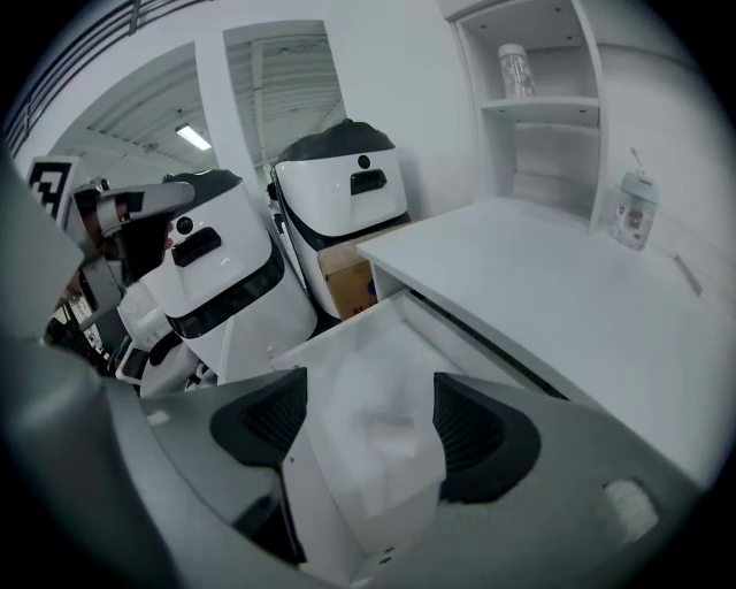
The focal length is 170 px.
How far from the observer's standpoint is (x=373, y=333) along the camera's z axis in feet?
1.155

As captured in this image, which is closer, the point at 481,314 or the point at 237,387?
the point at 237,387

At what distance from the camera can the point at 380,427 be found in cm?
23.1

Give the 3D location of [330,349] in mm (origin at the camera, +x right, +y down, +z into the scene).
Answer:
(-72, 112, 317)

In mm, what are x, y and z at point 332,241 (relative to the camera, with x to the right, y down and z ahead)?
(-135, -189, 644)

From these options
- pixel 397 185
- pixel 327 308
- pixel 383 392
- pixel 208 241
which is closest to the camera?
pixel 383 392

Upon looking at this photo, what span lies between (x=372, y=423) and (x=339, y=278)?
1.032 feet

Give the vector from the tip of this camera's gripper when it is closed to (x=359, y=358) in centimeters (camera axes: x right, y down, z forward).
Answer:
(-1.1, 8.5, 23.1)

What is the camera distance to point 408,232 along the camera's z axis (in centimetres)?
29.1

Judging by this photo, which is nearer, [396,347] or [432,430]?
[432,430]

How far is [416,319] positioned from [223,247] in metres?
0.622

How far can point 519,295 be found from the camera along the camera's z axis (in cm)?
13.0

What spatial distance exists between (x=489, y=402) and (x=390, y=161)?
2.616 ft

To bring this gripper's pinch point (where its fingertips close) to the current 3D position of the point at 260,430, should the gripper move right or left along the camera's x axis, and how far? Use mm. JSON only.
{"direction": "left", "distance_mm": 34}

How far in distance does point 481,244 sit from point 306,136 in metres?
0.672

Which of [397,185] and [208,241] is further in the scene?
[397,185]

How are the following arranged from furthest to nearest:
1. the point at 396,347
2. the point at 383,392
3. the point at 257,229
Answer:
the point at 257,229
the point at 396,347
the point at 383,392

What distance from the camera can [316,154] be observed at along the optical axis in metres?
0.480

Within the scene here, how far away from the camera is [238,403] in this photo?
4.5cm

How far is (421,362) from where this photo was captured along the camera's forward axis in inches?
11.85

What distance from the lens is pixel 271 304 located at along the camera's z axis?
63.5 cm

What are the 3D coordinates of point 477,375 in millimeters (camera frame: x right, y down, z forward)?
(174, 136, 233)

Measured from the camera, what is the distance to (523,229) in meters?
0.229

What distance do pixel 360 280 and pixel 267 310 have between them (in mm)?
431

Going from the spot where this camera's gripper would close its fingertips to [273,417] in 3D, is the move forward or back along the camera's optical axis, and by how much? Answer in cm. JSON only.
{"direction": "back", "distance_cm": 5.0}

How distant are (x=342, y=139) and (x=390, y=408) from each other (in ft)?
2.510

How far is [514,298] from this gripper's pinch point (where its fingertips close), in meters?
0.146
